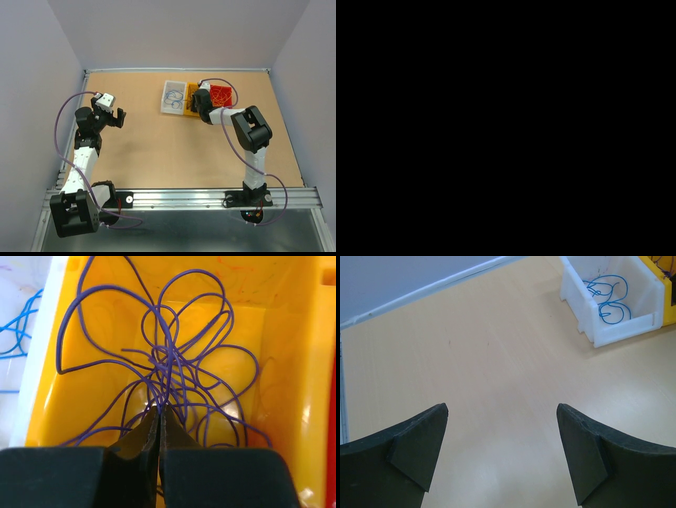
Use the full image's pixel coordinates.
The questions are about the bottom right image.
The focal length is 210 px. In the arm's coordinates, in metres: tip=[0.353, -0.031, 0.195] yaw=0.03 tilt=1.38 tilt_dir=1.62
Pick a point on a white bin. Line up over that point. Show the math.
White bin: at (585, 314)
Going straight down, the gripper lands at: (521, 452)
Gap right in the image ≈ 0.125 m
Gap up in the image ≈ 0.222 m
Image right, in the arm's axes = (cos(yaw), sin(yaw)) = (cos(0.03), sin(0.03)) = (1.000, 0.030)
Image up, in the arm's axes = (-sin(yaw), cos(yaw)) = (-0.030, 1.000)
Move = gap right × image right + gap up × image up = 0.125 × (1.000, 0.030) + 0.222 × (-0.030, 1.000) = (0.118, 0.226) m
Goal = tip + move = (0.353, -0.031) + (0.118, 0.226) = (0.471, 0.195) m
Length of the move = √(0.118² + 0.226²) = 0.255 m
Lined up to begin with (within 0.02 m)? 0.255 ≥ 0.02, so no
